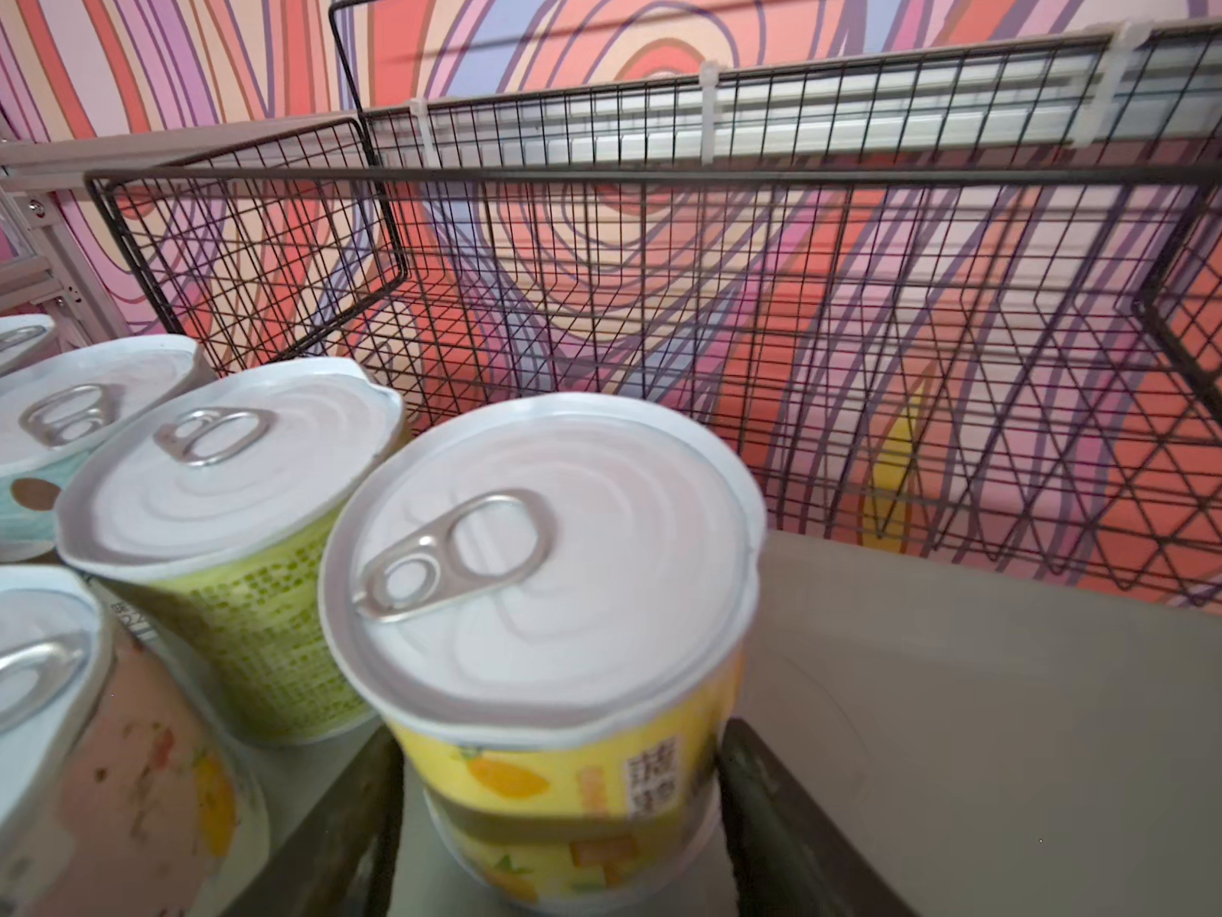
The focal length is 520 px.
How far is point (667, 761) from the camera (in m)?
0.071
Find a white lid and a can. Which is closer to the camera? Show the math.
White lid: at (554, 660), depth ≈ 7.0 cm
Can: at (197, 513), depth ≈ 10.7 cm
Comparison: 7.0 < 10.7
Closer to the camera: white lid
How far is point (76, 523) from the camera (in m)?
0.108
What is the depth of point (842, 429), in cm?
32.5
